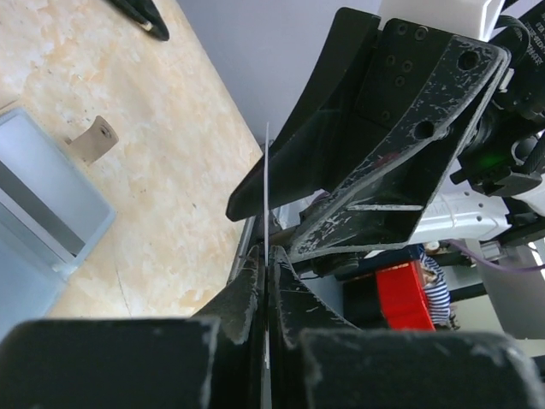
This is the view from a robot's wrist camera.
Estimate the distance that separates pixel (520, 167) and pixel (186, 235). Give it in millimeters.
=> about 292 mm
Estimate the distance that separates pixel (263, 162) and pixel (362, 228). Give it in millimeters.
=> about 59 mm
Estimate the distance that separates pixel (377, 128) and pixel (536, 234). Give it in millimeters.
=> about 407 mm
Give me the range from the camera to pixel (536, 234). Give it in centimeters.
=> about 47.2 cm
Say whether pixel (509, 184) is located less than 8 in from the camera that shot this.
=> no
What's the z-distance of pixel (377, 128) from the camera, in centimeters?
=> about 19.1 cm
